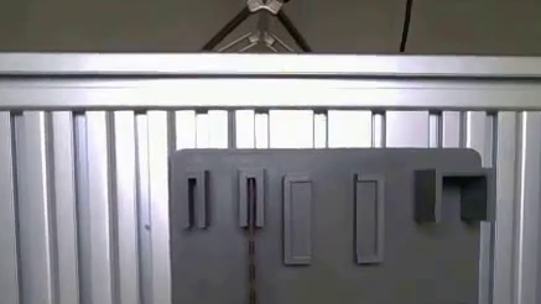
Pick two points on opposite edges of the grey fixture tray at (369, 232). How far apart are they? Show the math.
Actual span ≈ 20.7 cm
Opposite edges: (173, 288), (477, 286)
Span in pixels = √((477 - 173)² + (288 - 286)²) = 304 px
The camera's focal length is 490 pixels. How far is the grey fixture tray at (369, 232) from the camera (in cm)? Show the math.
Distance = focal length · actual span / span in pixels = 490 · 20.7 / 304 = 33.4 cm
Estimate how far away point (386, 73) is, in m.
0.33
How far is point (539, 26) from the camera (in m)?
1.11
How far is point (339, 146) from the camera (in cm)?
32.8
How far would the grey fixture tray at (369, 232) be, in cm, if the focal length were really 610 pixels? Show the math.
Distance = focal length · actual span / span in pixels = 610 · 20.7 / 304 = 41.5 cm
